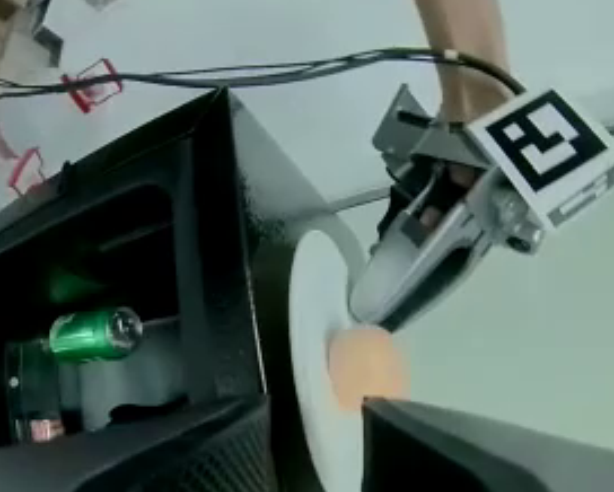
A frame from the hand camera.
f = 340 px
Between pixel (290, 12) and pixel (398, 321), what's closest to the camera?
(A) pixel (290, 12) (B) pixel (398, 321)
B

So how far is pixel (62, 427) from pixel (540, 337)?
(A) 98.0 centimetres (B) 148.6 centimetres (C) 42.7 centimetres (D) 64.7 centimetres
A

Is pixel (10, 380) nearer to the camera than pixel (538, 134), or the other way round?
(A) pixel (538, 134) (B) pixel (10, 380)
A

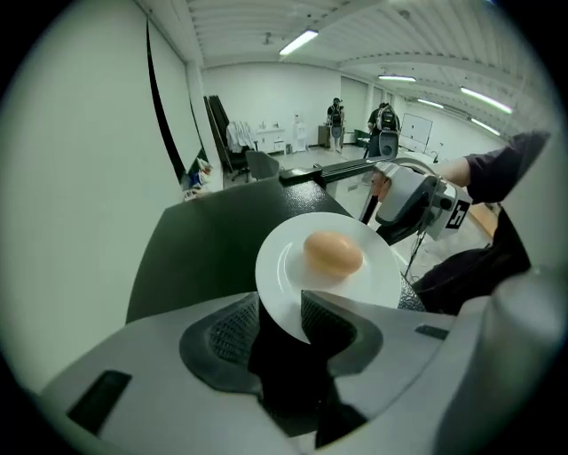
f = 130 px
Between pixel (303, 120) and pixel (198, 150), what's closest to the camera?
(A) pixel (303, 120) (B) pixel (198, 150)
B

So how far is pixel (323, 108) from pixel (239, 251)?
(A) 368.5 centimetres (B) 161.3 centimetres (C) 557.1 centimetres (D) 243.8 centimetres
C

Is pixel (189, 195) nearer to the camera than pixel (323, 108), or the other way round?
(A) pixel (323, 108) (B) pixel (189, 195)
B

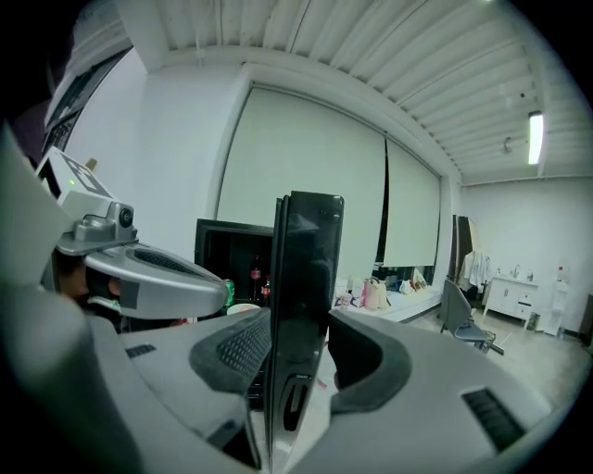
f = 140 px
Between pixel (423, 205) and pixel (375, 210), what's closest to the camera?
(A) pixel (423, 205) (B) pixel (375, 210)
B

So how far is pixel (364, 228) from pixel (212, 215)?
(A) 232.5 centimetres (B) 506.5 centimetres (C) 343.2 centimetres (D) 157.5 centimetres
D

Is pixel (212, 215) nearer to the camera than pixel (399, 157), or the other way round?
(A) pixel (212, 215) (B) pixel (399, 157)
A

